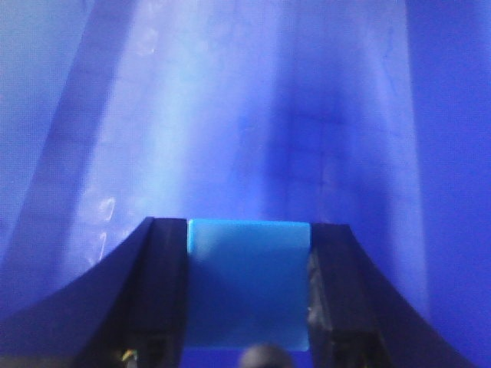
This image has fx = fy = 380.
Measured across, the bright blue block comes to 3 cm.
